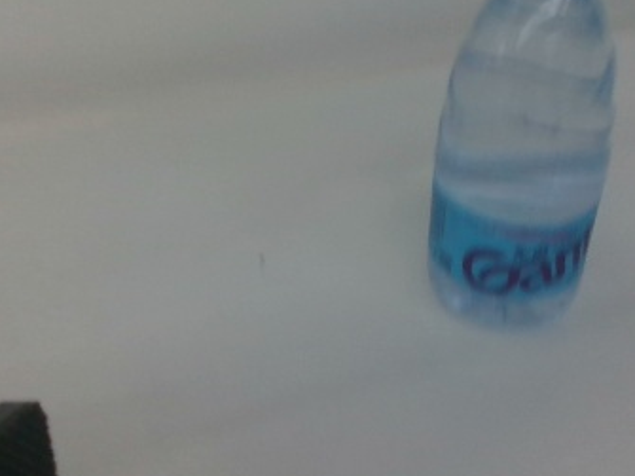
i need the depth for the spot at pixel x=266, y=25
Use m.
It's 0.537 m away.
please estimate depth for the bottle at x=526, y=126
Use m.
That's 0.291 m.
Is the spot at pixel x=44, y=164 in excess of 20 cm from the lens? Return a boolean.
true
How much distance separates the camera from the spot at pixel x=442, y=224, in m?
The depth is 0.333 m.
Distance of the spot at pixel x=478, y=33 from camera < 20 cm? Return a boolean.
false
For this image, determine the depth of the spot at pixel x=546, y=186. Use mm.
The camera is 301 mm from the spot at pixel x=546, y=186.
